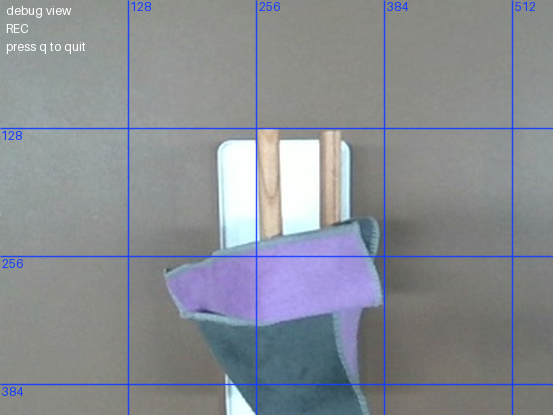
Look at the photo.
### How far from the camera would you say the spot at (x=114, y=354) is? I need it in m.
Approximately 0.530 m

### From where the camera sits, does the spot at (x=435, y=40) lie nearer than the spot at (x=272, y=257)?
No

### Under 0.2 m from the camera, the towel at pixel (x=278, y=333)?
No

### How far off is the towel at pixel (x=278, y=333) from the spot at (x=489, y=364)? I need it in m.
Approximately 0.244 m

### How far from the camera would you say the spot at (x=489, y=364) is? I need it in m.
Approximately 0.543 m

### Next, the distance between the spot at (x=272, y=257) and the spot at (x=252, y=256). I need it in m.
Approximately 0.012 m

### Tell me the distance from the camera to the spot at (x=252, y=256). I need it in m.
Approximately 0.394 m

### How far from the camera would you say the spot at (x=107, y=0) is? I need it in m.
Approximately 0.522 m

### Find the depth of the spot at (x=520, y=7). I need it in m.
Approximately 0.535 m

